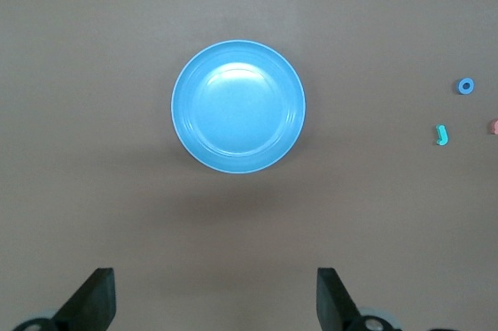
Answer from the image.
TCP to the blue plate @ column 237, row 106 along tool axis: 0.367 m
the blue plate @ column 237, row 106 lateral displacement from the jaws: right: 0.009 m
Up or down in image to aim the fingers at the blue plate @ column 237, row 106: up
